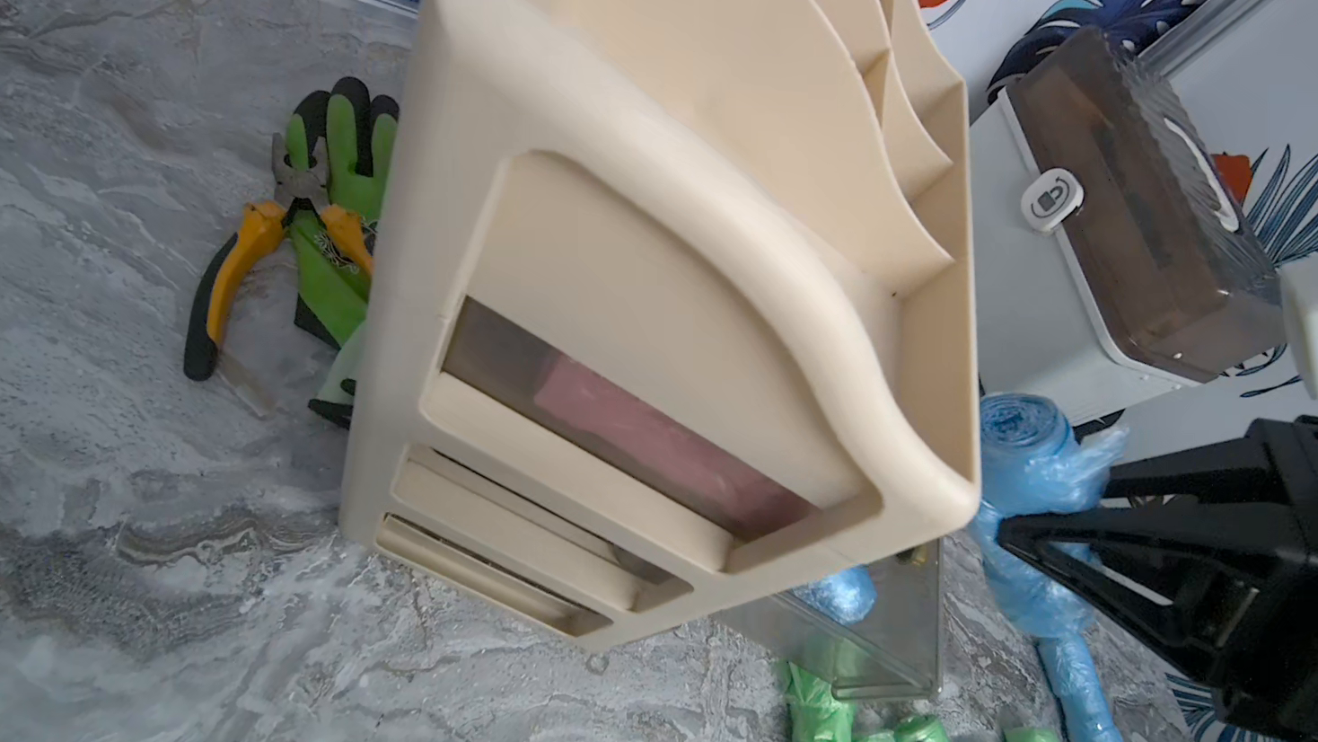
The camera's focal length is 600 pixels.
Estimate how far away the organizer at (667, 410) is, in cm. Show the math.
Physical span: about 17.5 cm
Edge pixels: (372, 294), (971, 294)
Apparent span = 971 - 372 = 599 px
Depth = focal length * physical span / apparent span = 600 * 17.5 / 599 = 17.5 cm
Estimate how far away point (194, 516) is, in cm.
28.5
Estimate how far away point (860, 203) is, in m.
0.193
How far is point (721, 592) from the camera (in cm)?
22.2
